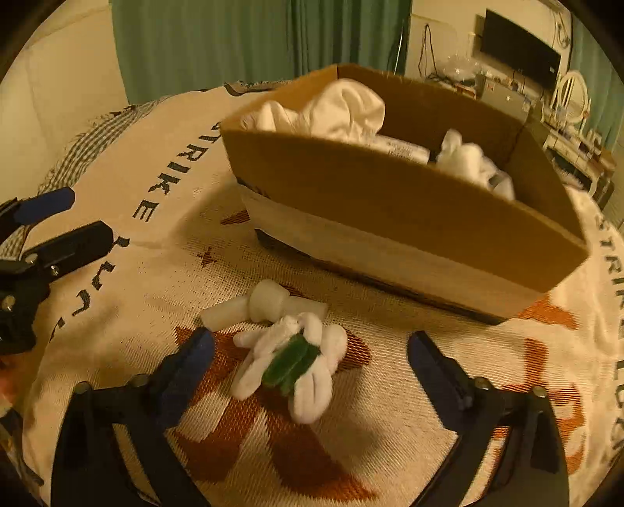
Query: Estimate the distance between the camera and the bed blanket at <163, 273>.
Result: Approx. 19.1cm
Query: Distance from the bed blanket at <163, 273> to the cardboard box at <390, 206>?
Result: Approx. 19.6cm
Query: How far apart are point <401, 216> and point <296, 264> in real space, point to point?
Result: Approx. 10.2cm
